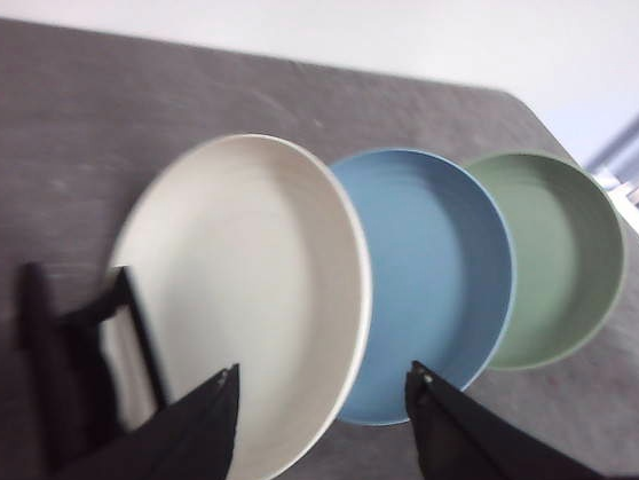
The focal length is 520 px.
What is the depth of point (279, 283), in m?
0.309
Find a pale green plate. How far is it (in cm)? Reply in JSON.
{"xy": [559, 214], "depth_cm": 46.5}
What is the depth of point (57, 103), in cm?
48.3
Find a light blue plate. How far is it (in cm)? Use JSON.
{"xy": [439, 245], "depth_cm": 37.7}
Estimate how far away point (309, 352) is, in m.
0.283
